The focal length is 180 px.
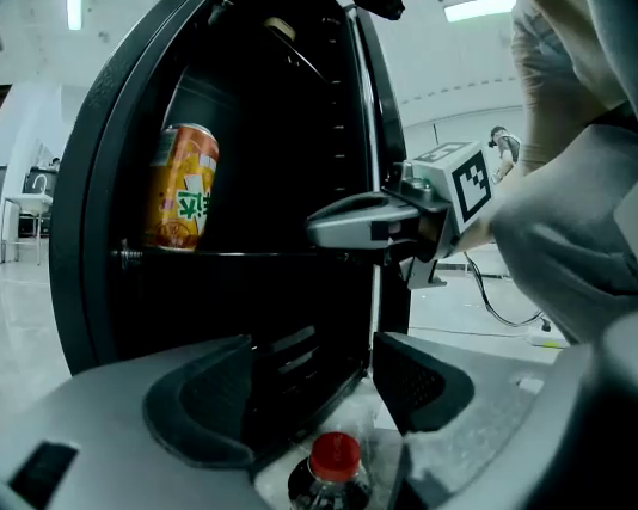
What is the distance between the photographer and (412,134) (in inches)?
112.98

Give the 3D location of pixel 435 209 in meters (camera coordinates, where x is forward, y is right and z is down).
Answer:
(0.154, 0.113, -0.043)

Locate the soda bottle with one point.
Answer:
(331,490)

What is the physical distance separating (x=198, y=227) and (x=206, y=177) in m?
0.048

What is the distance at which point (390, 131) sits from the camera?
298 mm

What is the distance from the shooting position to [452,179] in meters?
0.148

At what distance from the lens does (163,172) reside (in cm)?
11.6

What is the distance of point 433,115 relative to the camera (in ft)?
8.125

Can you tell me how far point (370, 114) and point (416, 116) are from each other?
3760mm

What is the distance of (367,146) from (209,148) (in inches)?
10.88

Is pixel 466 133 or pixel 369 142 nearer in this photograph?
pixel 369 142

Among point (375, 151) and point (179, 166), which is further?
point (375, 151)

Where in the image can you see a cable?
[511, 324]

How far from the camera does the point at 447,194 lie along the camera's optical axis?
155mm

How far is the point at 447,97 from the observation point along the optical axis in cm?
214.6

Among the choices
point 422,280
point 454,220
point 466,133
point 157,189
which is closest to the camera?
point 157,189

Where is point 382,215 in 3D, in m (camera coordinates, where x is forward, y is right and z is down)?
(0.159, 0.059, -0.036)

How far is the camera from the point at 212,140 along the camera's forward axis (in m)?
0.141

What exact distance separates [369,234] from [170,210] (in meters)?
0.179

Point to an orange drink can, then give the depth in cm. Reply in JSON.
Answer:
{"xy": [183, 189], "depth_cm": 12.7}
